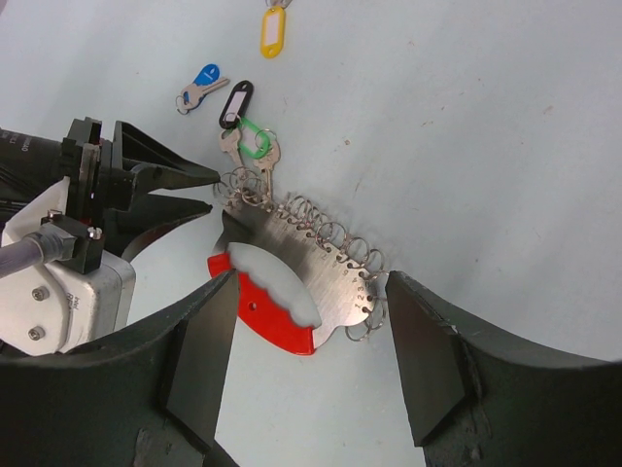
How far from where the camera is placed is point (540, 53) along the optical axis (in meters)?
0.246

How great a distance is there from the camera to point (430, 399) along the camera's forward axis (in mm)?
95

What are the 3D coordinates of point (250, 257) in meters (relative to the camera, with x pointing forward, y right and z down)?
(0.307, -0.052, 0.017)

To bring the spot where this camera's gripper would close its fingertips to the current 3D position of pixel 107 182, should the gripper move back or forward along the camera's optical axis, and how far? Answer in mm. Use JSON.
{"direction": "forward", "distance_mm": 37}

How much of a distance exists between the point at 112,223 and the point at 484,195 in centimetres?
23.3

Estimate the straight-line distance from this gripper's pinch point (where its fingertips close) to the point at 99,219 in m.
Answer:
0.120

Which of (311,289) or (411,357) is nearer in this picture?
(411,357)

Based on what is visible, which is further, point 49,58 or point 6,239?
point 49,58

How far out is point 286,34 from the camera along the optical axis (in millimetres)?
329

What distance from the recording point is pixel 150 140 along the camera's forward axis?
274 mm

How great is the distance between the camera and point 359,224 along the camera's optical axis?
0.275 metres

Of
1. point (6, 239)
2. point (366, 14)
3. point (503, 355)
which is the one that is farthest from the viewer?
point (366, 14)

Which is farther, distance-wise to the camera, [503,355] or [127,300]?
[127,300]

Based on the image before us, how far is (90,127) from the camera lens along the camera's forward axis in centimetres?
23.0

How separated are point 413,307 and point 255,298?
202 mm

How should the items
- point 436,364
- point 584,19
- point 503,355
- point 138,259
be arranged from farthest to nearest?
point 138,259 → point 584,19 → point 436,364 → point 503,355

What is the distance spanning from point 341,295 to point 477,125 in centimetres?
14.8

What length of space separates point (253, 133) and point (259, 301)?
14.0 cm

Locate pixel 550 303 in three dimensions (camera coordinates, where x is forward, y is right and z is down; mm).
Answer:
(222, 138, 39)

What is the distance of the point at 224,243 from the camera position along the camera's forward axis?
0.318 m

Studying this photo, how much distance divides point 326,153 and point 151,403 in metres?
0.247

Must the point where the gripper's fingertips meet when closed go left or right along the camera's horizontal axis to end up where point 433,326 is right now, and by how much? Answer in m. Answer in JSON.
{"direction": "right", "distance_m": 0.030}

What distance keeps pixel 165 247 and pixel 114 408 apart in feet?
0.995

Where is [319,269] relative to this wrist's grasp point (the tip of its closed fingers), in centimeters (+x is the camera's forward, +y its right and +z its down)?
(13.2, 0.4, 0.8)

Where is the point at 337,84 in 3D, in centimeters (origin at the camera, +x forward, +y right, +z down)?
(30.1, 1.8, -12.1)

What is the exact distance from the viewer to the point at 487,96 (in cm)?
25.5

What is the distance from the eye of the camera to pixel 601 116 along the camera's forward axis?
22.7 cm
